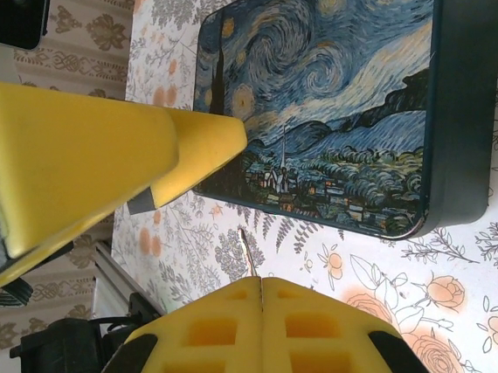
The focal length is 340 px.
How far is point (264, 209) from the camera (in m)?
0.186
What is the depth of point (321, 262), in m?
0.246
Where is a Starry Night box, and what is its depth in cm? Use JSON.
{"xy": [355, 66], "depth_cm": 14.5}
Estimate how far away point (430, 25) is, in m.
0.121
